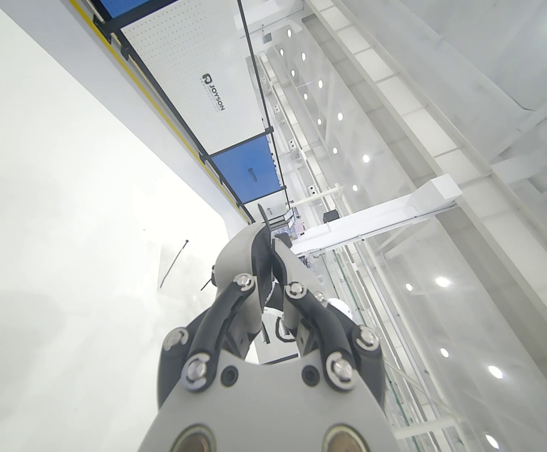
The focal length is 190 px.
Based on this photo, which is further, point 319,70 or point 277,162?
point 319,70

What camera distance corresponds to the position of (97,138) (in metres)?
0.290

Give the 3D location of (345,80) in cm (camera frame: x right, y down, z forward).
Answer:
(171.9, -332.2, 421.2)

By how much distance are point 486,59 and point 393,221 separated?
247.4 centimetres

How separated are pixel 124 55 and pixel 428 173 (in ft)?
14.322

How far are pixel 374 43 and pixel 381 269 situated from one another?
482.1 centimetres

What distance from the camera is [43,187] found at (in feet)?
0.666

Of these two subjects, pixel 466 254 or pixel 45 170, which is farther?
pixel 466 254

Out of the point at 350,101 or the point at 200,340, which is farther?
the point at 350,101

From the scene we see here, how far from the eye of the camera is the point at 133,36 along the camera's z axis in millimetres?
1262

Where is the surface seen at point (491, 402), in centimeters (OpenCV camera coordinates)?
(362.6, 278.7, 306.3)

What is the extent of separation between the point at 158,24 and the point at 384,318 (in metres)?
6.163

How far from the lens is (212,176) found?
7.006 ft

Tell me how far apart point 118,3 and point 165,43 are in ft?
0.878

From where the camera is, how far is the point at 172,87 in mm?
1508

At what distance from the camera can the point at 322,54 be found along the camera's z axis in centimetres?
443.1

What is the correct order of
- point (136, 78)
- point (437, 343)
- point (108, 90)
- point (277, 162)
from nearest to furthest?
point (108, 90) < point (136, 78) < point (277, 162) < point (437, 343)

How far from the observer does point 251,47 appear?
4.783ft

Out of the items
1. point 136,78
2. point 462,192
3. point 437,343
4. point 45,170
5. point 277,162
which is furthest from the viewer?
point 437,343

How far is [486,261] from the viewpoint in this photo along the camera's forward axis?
286.3 centimetres

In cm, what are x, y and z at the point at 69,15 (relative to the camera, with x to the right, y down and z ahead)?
(-105.0, -113.5, 101.1)

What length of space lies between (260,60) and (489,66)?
4631 mm

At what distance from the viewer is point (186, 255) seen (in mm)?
412
